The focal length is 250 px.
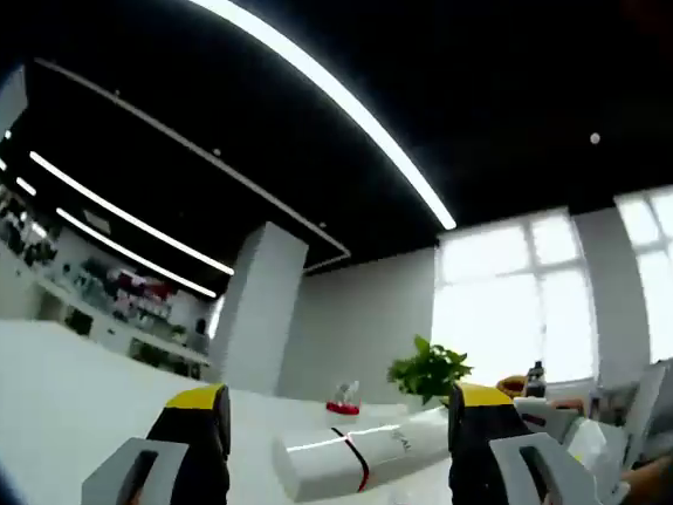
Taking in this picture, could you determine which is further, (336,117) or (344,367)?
(344,367)

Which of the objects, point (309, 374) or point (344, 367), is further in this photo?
point (309, 374)

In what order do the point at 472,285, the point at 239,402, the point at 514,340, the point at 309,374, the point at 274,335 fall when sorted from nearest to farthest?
the point at 239,402 → the point at 514,340 → the point at 472,285 → the point at 274,335 → the point at 309,374

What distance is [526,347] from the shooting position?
159.1cm

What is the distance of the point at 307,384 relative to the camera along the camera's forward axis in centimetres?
319.6

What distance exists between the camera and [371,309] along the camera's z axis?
3.10 m

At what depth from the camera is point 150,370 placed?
58.3 cm

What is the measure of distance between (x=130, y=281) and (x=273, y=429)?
16.199 feet

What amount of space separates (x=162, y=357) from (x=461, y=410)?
356.3 centimetres

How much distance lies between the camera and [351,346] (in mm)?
3023

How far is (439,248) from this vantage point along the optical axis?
9.241 feet

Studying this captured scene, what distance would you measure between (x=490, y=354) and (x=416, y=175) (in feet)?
5.73

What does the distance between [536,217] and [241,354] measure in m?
3.65

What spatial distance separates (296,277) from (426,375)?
8.671ft

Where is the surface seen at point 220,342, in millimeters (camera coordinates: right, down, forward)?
(-1389, 1053, 2591)

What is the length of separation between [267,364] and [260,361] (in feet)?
0.34

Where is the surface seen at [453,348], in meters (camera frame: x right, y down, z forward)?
(1.160, 0.921, 2.116)

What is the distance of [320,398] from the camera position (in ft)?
9.55

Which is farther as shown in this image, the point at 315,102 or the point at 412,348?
the point at 412,348

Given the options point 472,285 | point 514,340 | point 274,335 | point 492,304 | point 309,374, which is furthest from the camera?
point 309,374

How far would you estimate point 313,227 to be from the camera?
3.13 m

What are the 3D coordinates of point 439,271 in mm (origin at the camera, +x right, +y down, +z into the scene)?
(1185, 200, 2679)

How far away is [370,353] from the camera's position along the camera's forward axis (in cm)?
276.3
